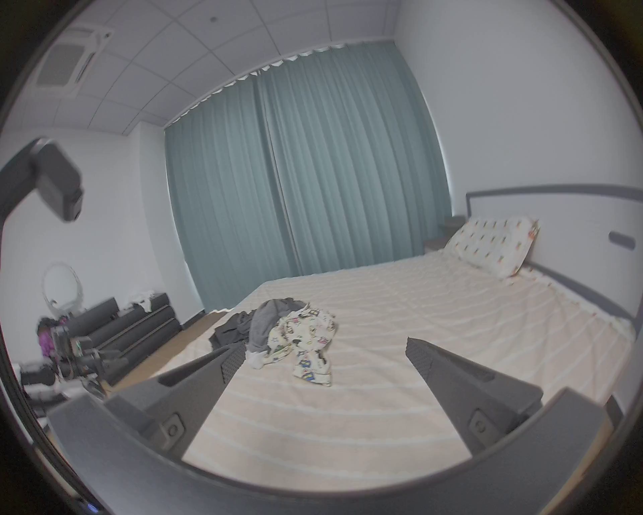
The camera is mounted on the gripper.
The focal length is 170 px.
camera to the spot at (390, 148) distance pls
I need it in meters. Somewhere near 1.424 m.
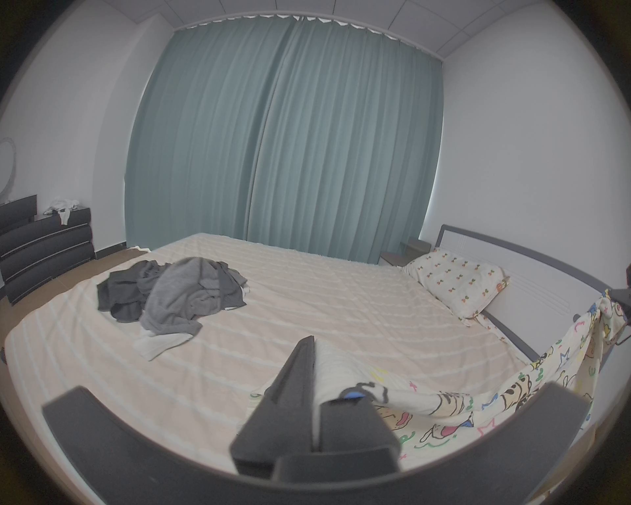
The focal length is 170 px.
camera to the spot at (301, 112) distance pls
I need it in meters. Somewhere near 1.198 m.
